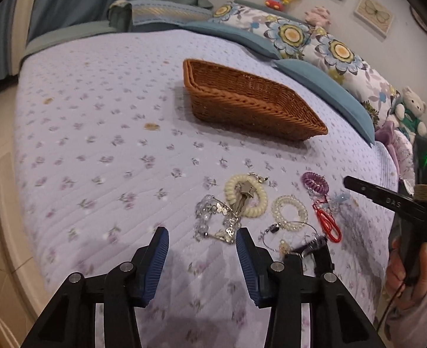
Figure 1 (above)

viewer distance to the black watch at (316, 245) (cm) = 14
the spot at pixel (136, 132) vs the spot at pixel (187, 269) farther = spot at pixel (136, 132)
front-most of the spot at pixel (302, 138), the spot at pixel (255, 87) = spot at pixel (302, 138)
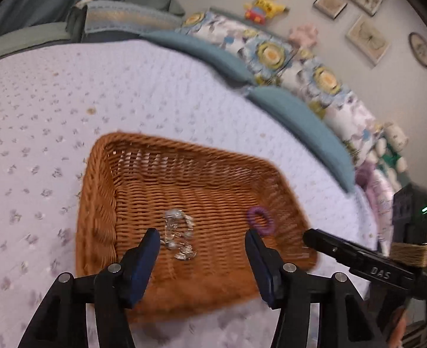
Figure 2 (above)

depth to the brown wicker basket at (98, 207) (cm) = 13
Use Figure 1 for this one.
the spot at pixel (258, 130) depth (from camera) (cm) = 32
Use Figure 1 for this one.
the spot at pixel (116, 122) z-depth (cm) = 22
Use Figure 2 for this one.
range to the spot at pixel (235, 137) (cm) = 48
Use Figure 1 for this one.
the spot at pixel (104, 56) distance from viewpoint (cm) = 38
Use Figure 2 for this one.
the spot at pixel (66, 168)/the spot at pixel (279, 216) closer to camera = spot at pixel (66, 168)
